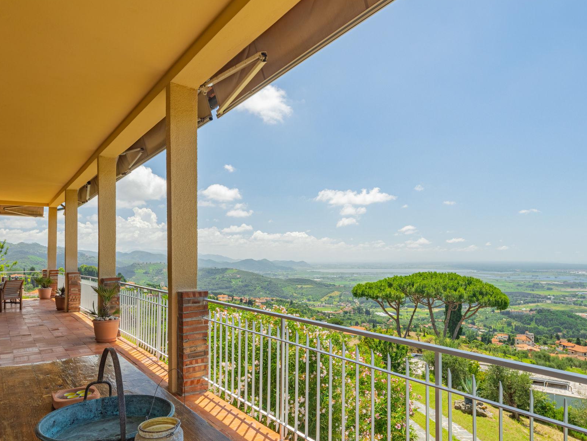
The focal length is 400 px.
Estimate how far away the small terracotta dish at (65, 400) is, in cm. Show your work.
Edges: (52, 403), (98, 391)
True size ≈ 16.5 cm
Size in the image = √((98 − 52)² + (403 − 391)²) = 48 px
Distance from the camera = focal length × true size ÷ size in the image = 400 × 16.5 ÷ 48 = 137.5 cm
